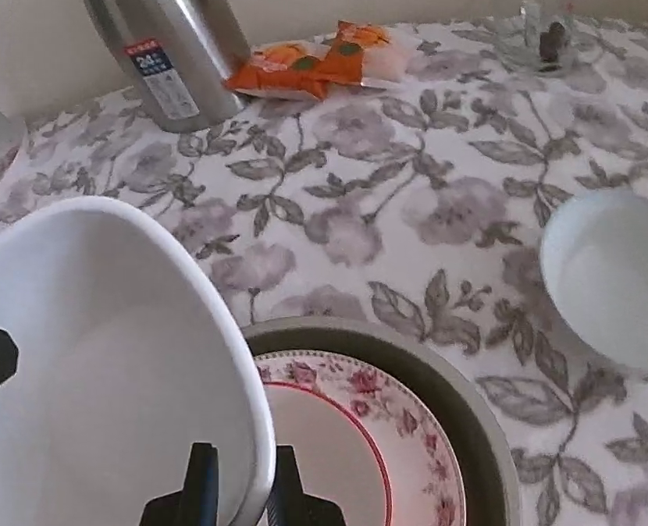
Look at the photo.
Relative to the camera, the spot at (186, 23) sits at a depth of 0.390 m.
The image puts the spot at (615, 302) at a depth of 0.263 m.
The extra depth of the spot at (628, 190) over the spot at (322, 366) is 0.058 m.
